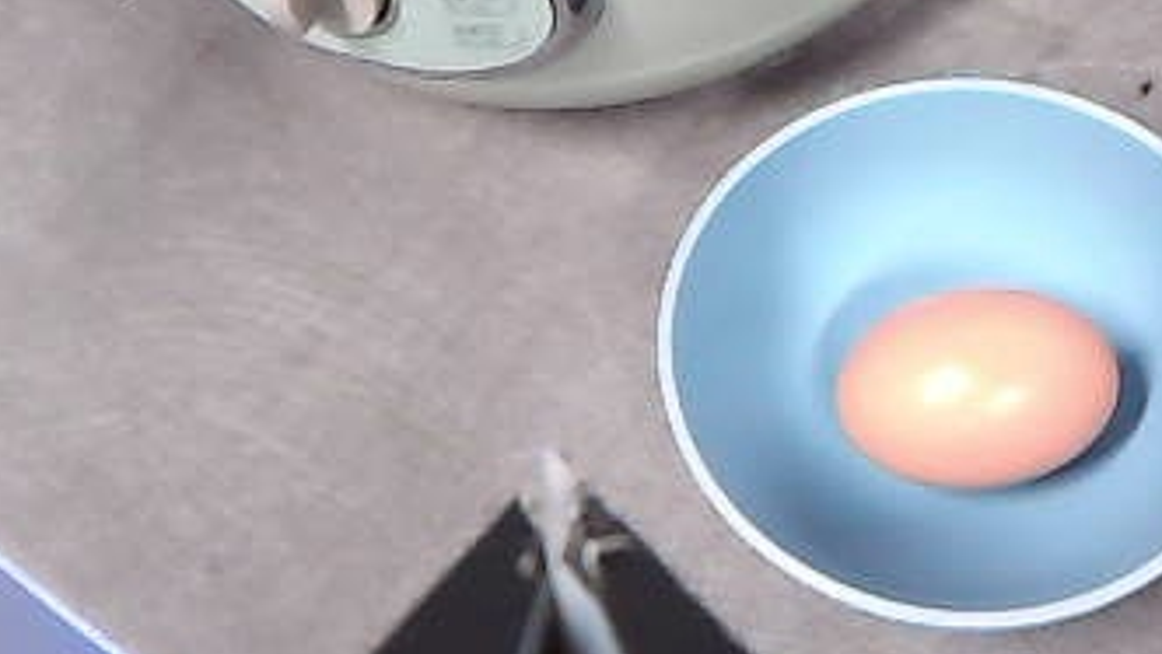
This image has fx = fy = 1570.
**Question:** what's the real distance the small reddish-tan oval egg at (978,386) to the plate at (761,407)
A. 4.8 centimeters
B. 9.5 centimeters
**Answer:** A

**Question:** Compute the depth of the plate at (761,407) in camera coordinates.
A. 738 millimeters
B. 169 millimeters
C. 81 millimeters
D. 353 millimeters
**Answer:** D

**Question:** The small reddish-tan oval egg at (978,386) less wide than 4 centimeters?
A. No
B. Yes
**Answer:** A

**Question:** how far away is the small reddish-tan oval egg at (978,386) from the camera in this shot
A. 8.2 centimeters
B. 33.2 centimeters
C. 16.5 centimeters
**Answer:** B

